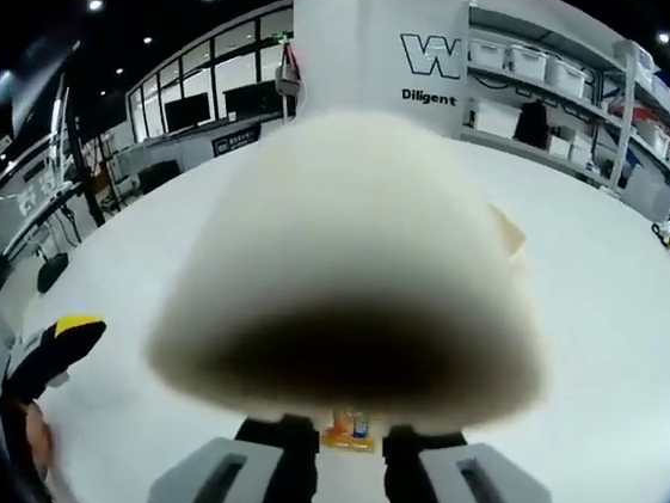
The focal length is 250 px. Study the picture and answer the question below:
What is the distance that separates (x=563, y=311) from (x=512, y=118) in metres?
2.08

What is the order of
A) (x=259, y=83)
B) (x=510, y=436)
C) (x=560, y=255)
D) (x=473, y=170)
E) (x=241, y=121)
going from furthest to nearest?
1. (x=259, y=83)
2. (x=241, y=121)
3. (x=473, y=170)
4. (x=560, y=255)
5. (x=510, y=436)

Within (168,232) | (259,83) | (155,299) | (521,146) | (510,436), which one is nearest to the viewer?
(510,436)

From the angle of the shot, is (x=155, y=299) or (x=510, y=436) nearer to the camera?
(x=510, y=436)

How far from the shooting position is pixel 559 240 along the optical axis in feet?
0.83

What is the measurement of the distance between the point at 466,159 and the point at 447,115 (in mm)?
1932

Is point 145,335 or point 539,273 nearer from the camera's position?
point 145,335

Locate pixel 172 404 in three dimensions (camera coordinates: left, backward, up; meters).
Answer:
(0.110, -0.117, -0.097)

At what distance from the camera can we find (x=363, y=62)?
1890mm

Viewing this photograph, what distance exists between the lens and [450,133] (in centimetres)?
206.2

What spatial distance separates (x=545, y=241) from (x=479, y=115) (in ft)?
5.91

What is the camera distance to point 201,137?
168.5cm

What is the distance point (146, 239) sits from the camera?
0.30 metres

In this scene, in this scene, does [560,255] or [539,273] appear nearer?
[539,273]

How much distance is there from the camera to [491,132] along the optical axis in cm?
151.7

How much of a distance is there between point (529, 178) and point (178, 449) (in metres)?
0.78

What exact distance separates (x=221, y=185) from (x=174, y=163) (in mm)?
2050

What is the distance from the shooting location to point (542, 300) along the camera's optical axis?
0.17m

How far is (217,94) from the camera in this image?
3.04 metres

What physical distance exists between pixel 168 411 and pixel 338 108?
2.50m

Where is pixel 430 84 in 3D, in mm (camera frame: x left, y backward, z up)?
(-864, -1873, 1612)

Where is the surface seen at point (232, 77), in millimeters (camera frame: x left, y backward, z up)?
(1529, -2816, 2590)

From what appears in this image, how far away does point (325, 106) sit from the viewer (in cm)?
216.5
